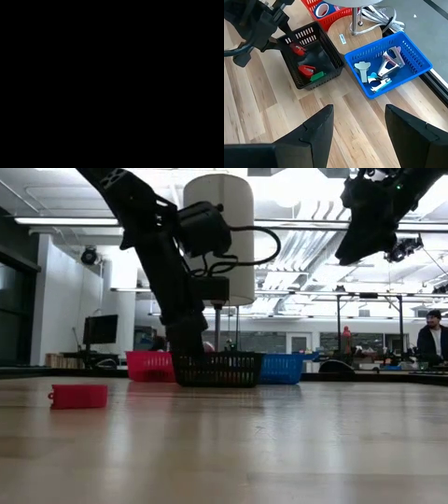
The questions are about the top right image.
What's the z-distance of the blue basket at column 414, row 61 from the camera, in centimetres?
~33.1 centimetres
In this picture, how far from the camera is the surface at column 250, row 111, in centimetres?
~35.6 centimetres
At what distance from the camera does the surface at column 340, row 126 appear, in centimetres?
~32.0 centimetres
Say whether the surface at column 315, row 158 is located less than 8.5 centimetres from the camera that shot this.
Yep
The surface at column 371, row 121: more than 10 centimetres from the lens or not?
Yep
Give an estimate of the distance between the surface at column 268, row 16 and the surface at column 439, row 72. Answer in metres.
~1.404 metres
